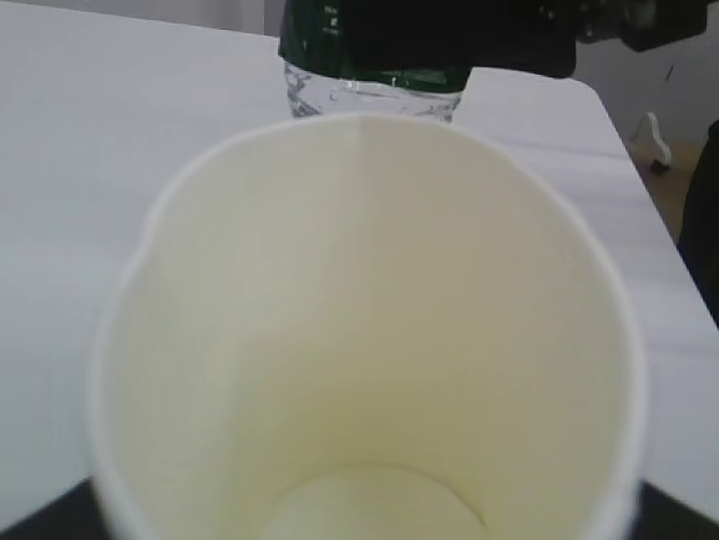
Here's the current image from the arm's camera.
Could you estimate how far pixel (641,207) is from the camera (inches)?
roughly 13.5 inches

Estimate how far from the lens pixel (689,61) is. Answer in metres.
roughly 1.739 metres

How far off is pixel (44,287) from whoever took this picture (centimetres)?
roughly 24.4 centimetres

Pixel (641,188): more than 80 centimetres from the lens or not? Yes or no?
no

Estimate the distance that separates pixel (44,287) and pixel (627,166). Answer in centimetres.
roughly 32.7 centimetres

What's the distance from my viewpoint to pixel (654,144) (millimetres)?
roughly 1890 millimetres

